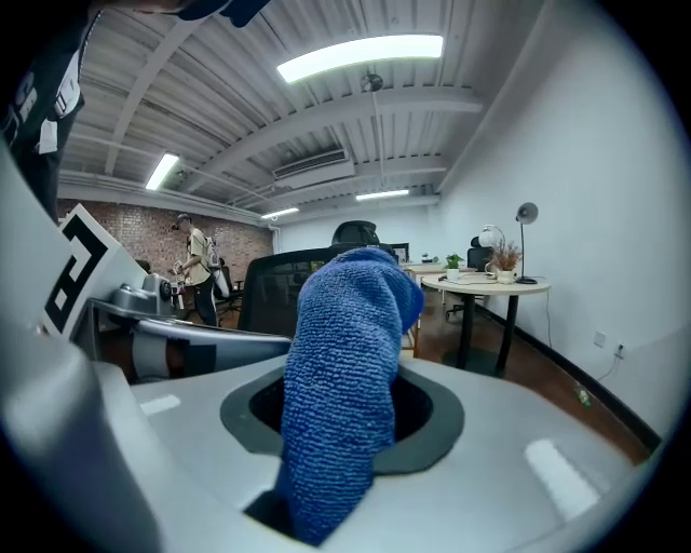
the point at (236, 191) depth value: 3.4 m
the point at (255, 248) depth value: 5.1 m
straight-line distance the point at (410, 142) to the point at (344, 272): 3.5 m
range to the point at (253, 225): 5.0 m
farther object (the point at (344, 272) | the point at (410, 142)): the point at (410, 142)
